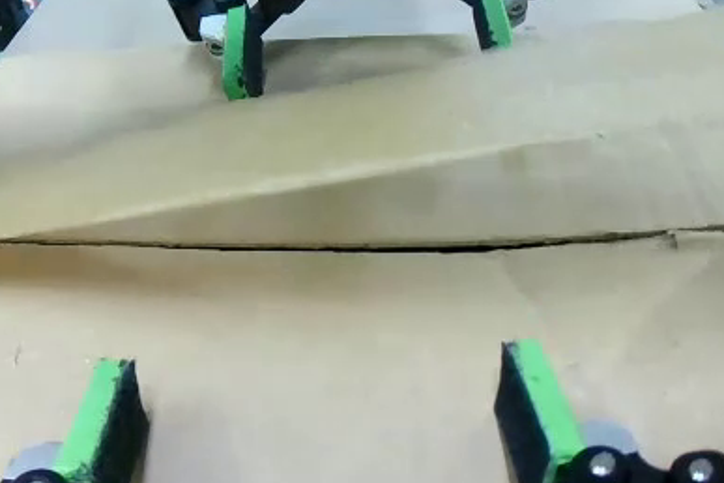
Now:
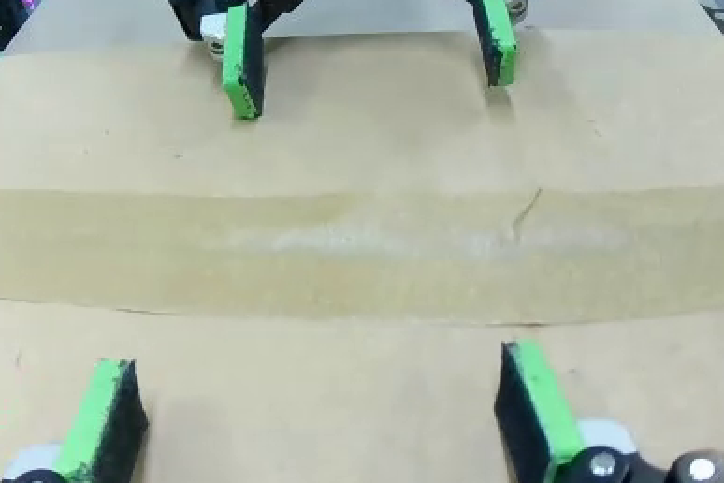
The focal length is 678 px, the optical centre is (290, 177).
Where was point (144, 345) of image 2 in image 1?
[144, 345]
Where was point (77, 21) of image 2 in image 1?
[77, 22]
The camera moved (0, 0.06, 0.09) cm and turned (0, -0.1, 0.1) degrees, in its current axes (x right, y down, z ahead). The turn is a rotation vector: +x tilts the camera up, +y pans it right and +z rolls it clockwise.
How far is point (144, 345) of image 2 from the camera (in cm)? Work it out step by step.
Match in image 1: (144, 345)
Lens distortion: small
With the camera's turn undone = (144, 345) rotated by (0, 0.1, -0.1) degrees = (146, 345)
Shift in x = 146 − 144 = 2 px, too small to triangulate
Depth ≈ 16.2 cm
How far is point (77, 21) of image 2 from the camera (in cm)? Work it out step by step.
Match in image 1: (77, 22)
Lens distortion: too large to triangulate
Depth ≈ 56.2 cm
